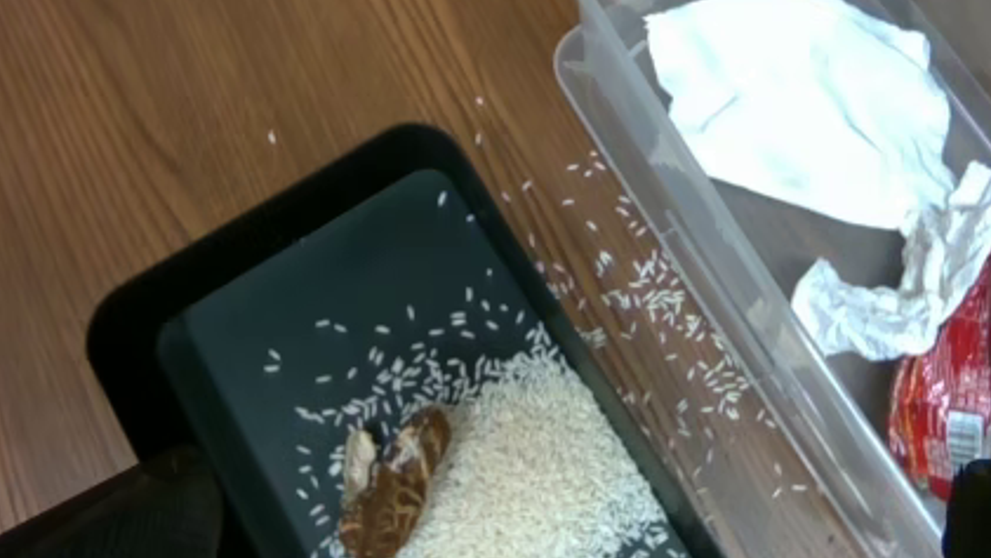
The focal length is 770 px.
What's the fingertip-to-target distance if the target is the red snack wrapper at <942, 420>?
11.8 inches
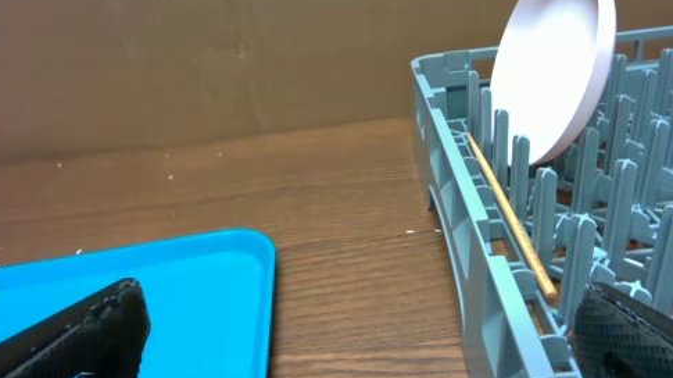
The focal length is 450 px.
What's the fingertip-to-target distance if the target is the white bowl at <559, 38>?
14.8 inches
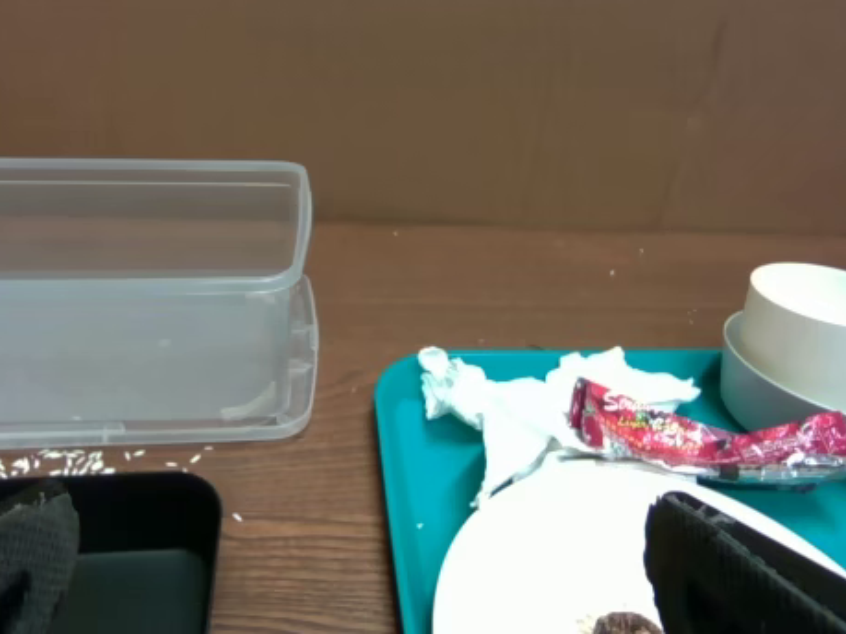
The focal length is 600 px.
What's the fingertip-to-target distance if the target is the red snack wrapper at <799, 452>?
11.5 inches
